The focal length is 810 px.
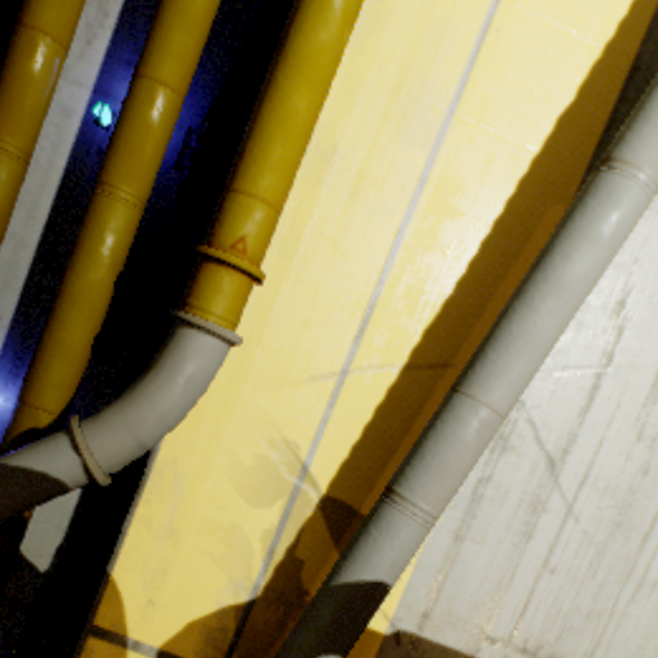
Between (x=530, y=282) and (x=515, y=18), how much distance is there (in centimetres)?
125

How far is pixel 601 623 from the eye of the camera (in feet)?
12.7

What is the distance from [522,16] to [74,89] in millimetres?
2031

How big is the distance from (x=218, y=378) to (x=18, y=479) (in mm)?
1007

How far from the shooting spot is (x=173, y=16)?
149 inches

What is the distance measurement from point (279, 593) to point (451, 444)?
109 cm

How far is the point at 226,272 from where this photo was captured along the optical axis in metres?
3.29

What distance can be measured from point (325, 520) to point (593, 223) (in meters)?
1.61

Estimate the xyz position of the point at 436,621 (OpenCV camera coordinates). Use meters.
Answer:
(0.51, 1.40, 3.73)

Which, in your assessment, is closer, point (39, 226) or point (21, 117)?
point (21, 117)

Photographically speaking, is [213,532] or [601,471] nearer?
[213,532]

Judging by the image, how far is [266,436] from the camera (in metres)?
3.67

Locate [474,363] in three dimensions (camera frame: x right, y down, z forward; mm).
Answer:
(556, 172, 3377)

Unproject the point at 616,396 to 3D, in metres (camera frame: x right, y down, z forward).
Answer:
(1.29, 0.36, 3.96)

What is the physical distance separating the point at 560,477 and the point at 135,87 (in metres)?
2.59

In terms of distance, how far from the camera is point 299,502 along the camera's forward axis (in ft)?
12.0

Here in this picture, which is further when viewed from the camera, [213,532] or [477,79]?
[477,79]

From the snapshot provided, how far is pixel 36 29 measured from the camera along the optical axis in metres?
3.68

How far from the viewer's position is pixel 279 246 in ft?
12.3

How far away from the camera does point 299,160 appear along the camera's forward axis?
11.3ft

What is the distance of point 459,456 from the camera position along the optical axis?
3268 millimetres
